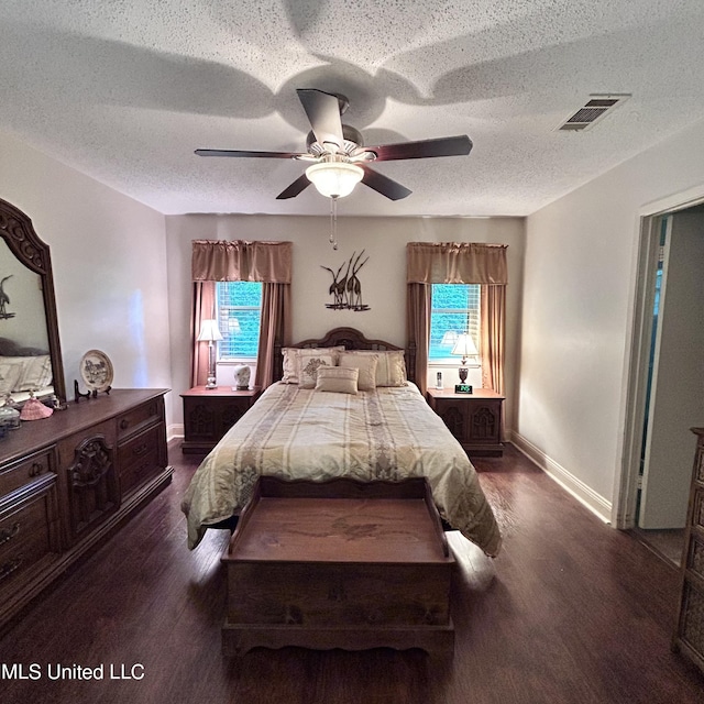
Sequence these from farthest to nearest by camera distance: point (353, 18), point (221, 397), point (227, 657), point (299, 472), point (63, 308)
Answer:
point (221, 397)
point (63, 308)
point (299, 472)
point (227, 657)
point (353, 18)

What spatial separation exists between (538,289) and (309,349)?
253 cm

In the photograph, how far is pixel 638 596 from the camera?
207cm

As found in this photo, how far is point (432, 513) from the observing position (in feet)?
6.37

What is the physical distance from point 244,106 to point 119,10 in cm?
68

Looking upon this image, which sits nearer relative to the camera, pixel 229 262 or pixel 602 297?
pixel 602 297

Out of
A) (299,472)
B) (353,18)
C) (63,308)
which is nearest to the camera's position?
(353,18)

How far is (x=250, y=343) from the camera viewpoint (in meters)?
4.55

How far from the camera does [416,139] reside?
94.6 inches

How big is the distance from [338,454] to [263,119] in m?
1.97

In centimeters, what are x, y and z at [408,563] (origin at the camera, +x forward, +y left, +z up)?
(164, -24, -91)

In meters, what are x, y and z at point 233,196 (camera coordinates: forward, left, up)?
(3.60, 1.12, 1.47)

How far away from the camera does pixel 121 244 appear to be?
11.8 feet

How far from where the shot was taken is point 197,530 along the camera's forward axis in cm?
226

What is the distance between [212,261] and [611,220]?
3844mm

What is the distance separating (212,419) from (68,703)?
270 cm

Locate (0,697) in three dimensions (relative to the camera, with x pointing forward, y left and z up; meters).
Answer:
(1.53, 1.41, -1.39)

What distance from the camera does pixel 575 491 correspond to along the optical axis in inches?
127

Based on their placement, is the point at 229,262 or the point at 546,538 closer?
the point at 546,538

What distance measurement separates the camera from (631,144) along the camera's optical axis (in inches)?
96.8

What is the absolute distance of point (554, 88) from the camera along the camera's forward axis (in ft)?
6.09

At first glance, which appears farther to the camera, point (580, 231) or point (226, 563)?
point (580, 231)

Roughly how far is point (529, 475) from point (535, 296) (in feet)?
6.10
